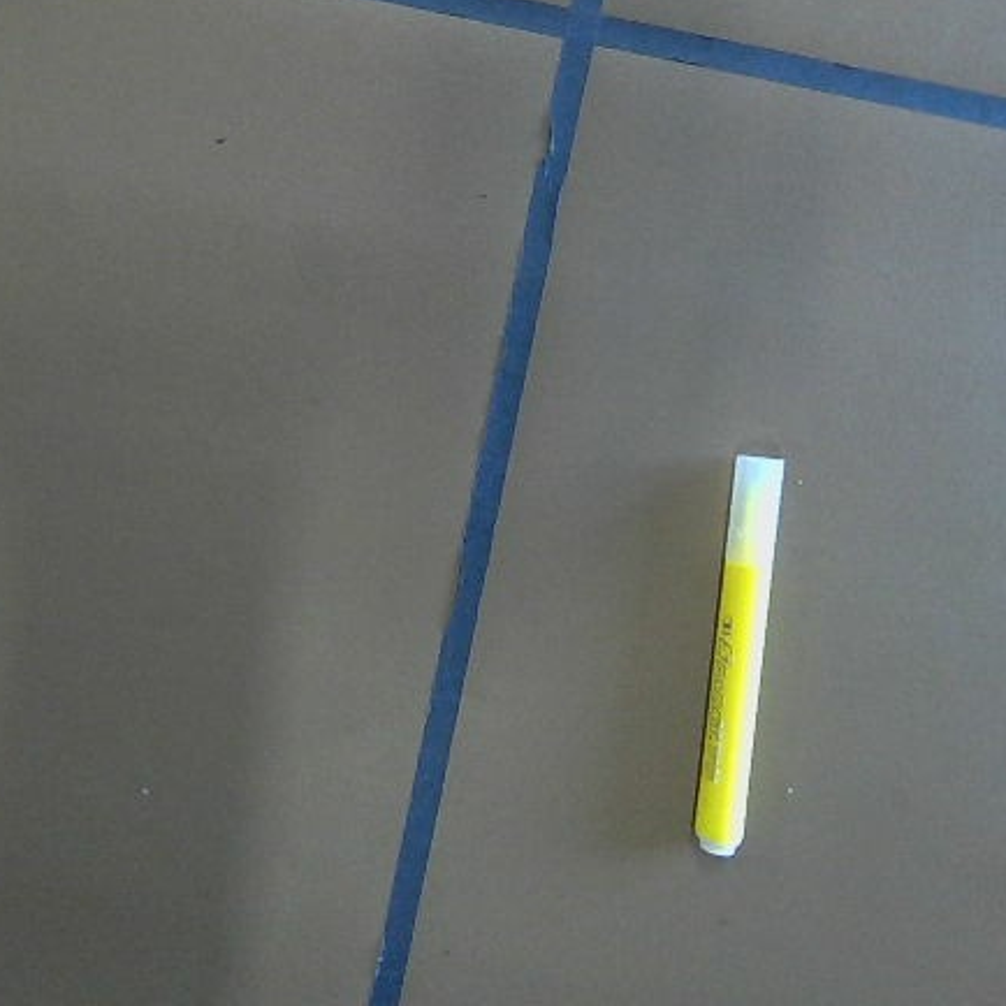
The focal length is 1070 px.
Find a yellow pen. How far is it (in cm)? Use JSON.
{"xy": [756, 474], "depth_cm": 35.5}
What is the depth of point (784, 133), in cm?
35.5
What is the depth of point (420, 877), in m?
0.363
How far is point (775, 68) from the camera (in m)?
0.354
